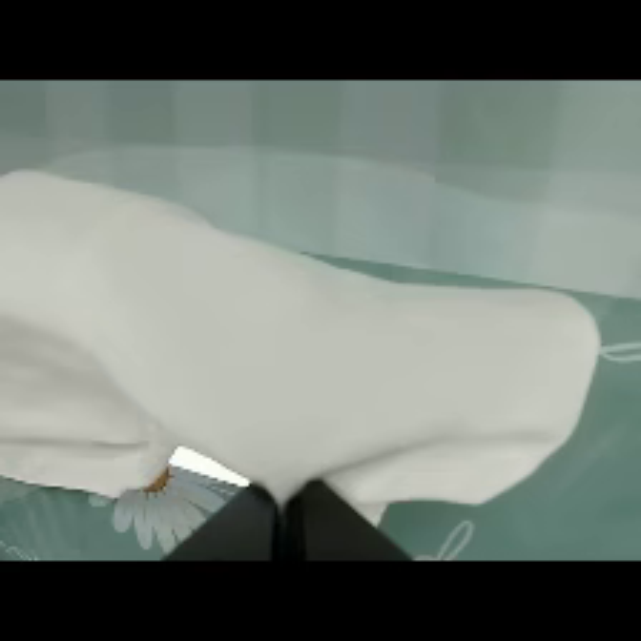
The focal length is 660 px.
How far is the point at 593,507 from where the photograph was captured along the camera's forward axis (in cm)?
25.7

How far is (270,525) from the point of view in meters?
0.152

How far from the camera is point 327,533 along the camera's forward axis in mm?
145

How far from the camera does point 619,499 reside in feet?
0.825

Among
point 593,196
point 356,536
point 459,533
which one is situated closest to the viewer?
point 356,536

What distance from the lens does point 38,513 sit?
17.25 inches

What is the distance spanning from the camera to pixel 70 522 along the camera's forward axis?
0.426m

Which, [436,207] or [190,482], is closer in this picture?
[436,207]

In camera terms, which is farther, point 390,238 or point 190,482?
point 190,482

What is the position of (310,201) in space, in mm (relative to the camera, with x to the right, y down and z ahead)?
(14, -65, 275)

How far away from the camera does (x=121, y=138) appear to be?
31.2 cm

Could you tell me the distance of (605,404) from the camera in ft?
0.797

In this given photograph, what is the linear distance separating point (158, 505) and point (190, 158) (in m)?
0.196

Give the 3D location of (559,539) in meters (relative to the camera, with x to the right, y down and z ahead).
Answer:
(0.115, 0.074, 0.268)

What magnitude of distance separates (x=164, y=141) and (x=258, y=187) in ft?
0.174

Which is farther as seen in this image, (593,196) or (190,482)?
(190,482)

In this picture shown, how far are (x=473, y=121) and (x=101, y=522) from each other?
1.029 feet

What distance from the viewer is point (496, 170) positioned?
235 millimetres

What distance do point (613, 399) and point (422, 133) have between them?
121 mm

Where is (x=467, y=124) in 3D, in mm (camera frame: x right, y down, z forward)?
(68, -83, 235)

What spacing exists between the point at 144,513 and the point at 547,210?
0.274 m

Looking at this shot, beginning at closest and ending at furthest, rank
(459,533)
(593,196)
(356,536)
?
(356,536)
(593,196)
(459,533)

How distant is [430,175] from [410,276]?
4.0 centimetres
